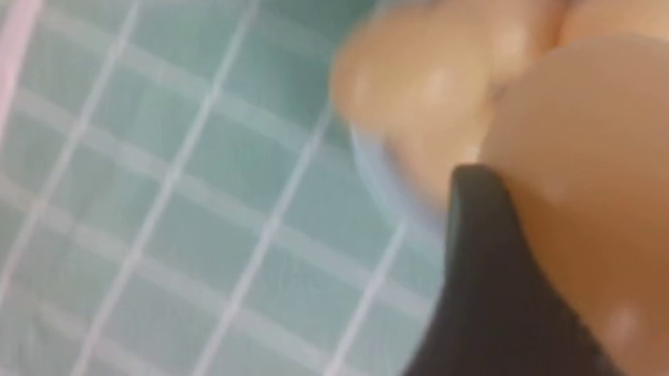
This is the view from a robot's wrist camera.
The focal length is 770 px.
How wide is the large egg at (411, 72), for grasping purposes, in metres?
0.048 m.
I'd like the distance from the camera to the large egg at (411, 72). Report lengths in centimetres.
23.3 cm.
